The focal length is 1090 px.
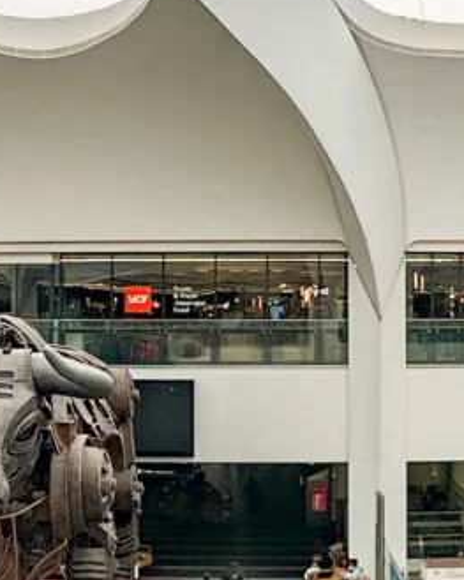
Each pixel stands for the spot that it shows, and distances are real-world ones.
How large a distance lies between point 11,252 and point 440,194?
372 inches

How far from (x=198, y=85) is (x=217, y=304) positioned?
4.85 meters

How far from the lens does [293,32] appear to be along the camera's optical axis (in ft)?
60.6

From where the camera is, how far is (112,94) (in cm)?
2355

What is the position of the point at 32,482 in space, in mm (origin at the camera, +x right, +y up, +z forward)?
(-2593, -2502, 13990)

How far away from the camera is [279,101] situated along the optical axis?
2363 centimetres

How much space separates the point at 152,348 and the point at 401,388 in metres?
5.35

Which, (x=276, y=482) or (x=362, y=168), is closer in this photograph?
(x=362, y=168)

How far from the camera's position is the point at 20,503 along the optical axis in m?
13.6

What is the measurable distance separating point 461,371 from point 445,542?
4.00 metres

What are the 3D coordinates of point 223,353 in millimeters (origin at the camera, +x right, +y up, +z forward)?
(-197, -1371, 23439)

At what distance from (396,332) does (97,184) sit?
718cm

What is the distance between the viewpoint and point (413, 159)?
23.2 meters

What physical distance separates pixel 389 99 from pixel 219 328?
19.4 ft

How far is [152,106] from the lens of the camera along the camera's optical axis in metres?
23.6

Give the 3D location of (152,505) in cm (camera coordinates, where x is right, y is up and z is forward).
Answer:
(-193, -523, 2625)

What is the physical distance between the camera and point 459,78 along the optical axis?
2263cm

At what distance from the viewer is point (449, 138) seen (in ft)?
76.0

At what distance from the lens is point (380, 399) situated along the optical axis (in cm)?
2312
